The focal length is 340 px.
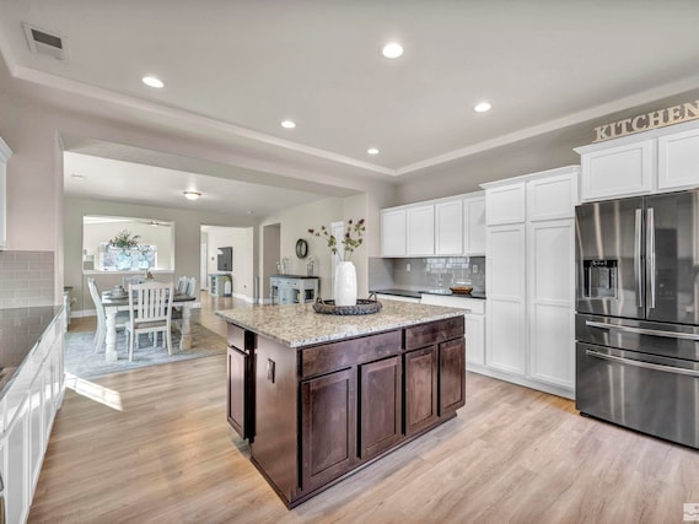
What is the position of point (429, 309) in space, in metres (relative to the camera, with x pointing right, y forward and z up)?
(0.65, 2.68, -0.39)

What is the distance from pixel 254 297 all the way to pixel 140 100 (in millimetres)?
7692

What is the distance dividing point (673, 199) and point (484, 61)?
1643 mm

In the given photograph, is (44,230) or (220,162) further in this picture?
(220,162)

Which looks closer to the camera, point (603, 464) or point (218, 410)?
point (603, 464)

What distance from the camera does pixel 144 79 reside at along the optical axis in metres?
2.56

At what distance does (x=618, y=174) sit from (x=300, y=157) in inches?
126

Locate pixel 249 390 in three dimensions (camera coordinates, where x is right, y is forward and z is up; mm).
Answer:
(-638, 2207, -834)

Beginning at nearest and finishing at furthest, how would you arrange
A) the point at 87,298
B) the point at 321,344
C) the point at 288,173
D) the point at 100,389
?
1. the point at 321,344
2. the point at 100,389
3. the point at 288,173
4. the point at 87,298

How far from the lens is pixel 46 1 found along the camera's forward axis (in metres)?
1.84

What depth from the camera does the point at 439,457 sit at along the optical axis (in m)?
2.21

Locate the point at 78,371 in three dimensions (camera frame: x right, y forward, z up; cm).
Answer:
(-304, 393, -123)

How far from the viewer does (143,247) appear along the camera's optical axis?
10130 mm

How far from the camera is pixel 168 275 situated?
28.8 feet

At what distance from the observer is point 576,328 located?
109 inches

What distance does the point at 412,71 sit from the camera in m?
2.41

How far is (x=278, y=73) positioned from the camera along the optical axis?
8.11 ft

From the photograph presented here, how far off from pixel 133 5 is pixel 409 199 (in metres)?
4.11

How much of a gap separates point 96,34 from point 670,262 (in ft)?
13.2

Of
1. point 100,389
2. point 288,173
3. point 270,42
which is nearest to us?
point 270,42

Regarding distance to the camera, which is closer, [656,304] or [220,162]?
[656,304]

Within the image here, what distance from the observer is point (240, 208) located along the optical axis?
27.9 ft

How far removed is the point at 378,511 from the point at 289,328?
1061 mm
